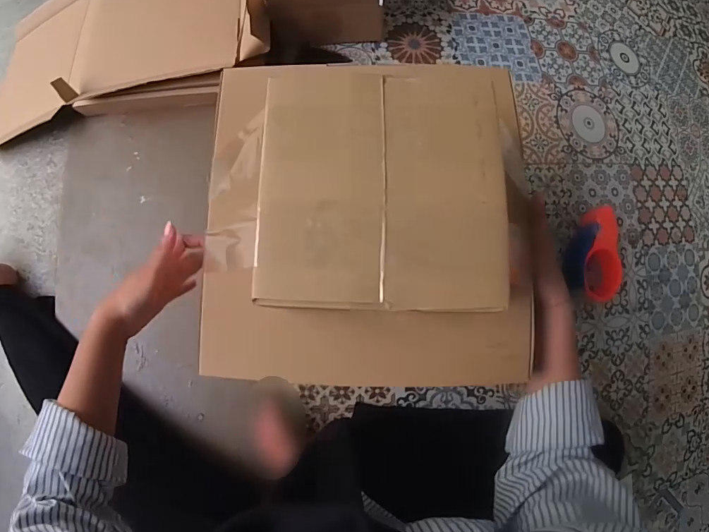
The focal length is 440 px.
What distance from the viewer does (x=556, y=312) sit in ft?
1.287

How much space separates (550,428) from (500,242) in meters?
0.217

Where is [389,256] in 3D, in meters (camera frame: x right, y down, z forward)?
(0.023, -0.006, 0.285)

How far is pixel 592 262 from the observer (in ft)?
1.857

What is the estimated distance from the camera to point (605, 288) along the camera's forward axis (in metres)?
0.571

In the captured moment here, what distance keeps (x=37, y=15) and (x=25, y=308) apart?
70.4 cm

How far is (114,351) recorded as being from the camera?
1.158 ft

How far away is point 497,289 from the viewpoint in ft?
0.931

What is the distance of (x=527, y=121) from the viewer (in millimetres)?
663

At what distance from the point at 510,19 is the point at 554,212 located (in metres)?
0.376

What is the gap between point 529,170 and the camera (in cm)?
65.0

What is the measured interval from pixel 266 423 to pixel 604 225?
57.1 cm

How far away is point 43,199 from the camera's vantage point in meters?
0.681

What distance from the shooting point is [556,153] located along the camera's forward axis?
655 millimetres

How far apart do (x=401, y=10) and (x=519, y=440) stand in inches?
27.63

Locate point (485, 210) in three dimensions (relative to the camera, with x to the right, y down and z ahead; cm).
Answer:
(9.0, -3.7, 28.8)

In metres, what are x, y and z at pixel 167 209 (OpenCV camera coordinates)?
(-0.298, -0.089, 0.647)
